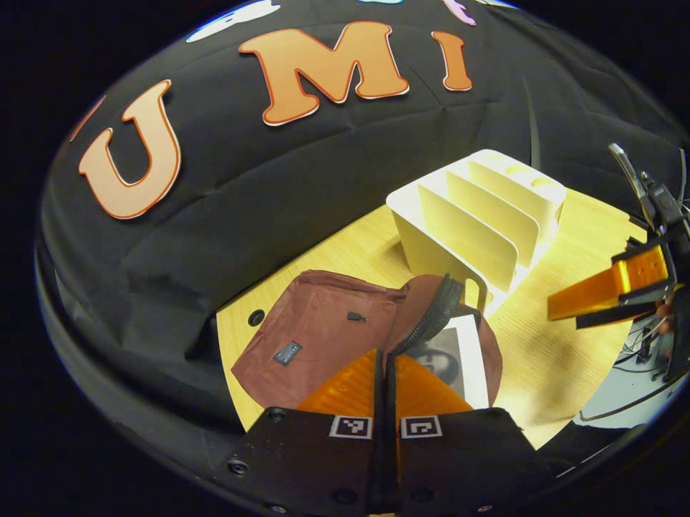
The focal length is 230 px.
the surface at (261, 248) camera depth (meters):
0.561
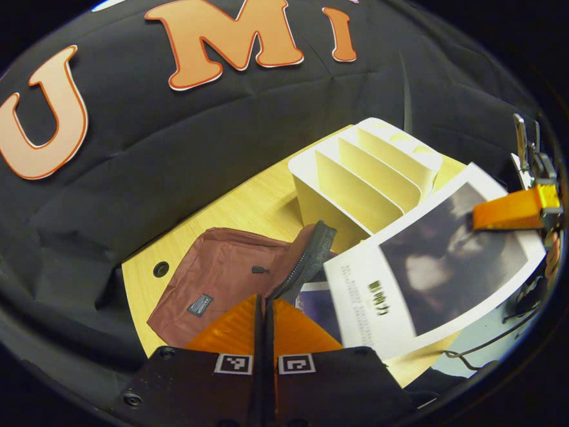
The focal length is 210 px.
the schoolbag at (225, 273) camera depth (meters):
0.362
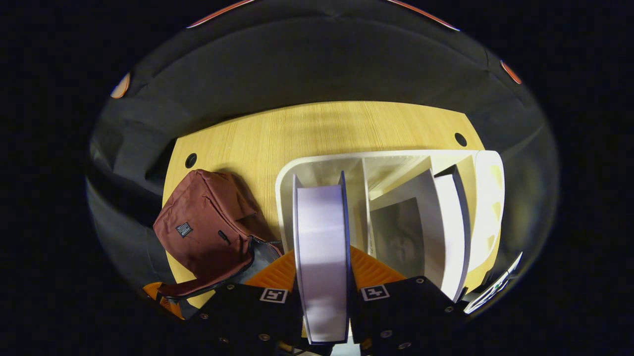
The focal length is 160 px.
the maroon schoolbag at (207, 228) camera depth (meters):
0.233
